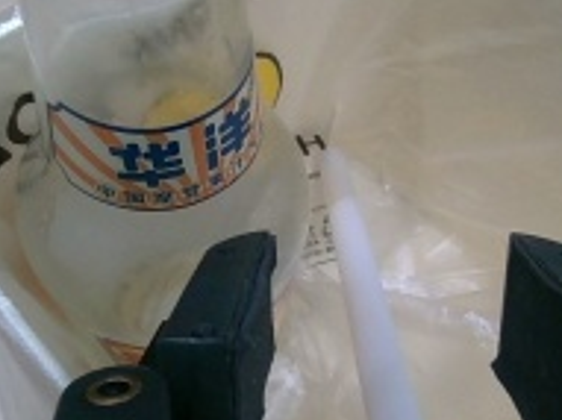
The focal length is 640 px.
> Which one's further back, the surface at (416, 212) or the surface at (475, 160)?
The surface at (416, 212).
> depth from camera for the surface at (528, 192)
Approx. 0.217 m.
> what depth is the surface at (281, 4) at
Approx. 0.195 m.
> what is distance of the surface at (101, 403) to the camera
Approx. 0.069 m.
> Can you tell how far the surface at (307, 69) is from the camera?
Approx. 0.233 m.
